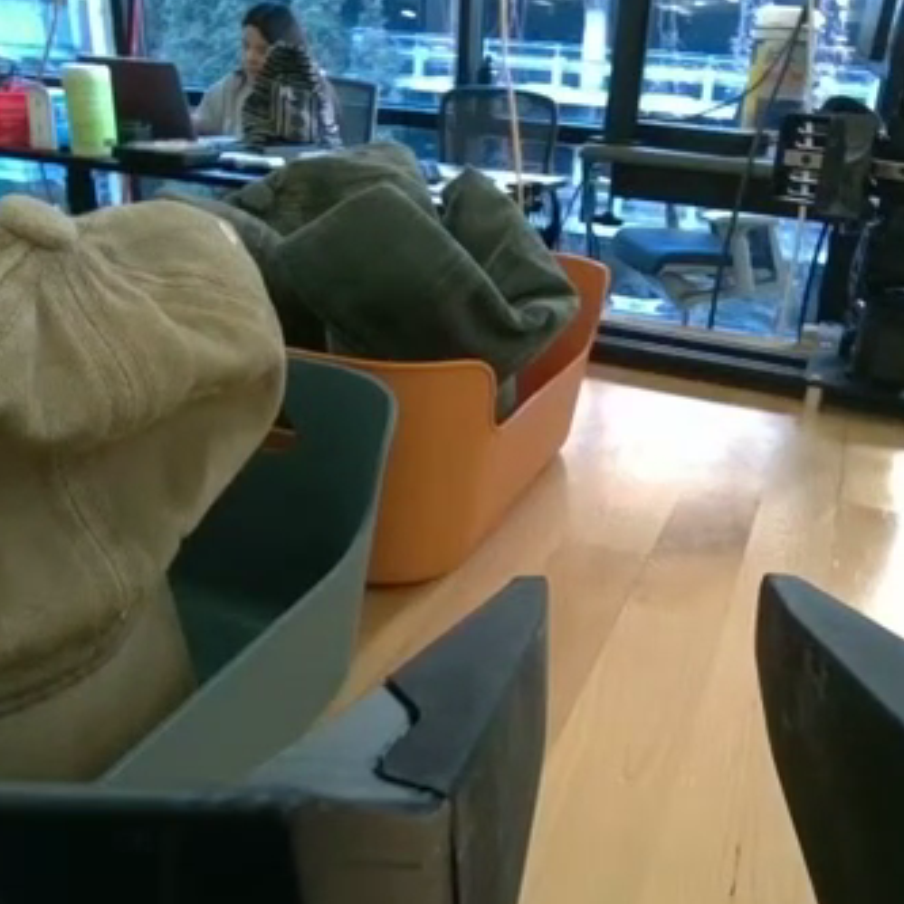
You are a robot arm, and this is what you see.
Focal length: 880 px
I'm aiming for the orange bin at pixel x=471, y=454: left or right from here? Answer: Left
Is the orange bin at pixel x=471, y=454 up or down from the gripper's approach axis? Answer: Down
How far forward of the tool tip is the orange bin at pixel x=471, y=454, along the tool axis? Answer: 0.284 meters
